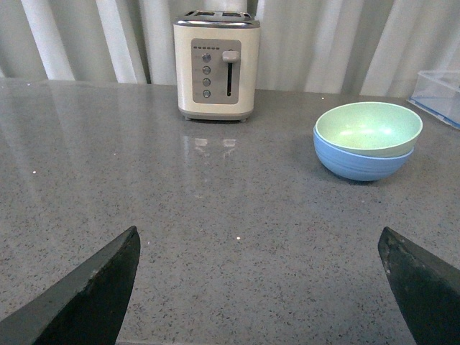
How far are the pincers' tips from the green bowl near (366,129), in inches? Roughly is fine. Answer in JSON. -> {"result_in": 16}
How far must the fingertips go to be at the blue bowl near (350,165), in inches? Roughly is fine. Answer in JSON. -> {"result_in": 12}
